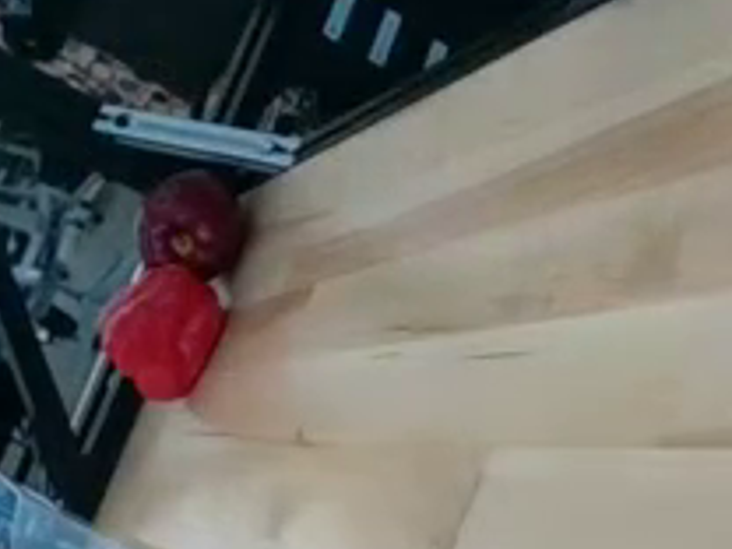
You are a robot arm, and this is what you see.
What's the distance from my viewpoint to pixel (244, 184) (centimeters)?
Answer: 77.8 cm
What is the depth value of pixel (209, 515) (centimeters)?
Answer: 57.2 cm
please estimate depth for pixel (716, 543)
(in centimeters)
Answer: 28.6 cm
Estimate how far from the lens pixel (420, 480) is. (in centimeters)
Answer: 41.5 cm
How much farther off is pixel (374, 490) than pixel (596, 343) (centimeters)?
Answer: 7.2 cm
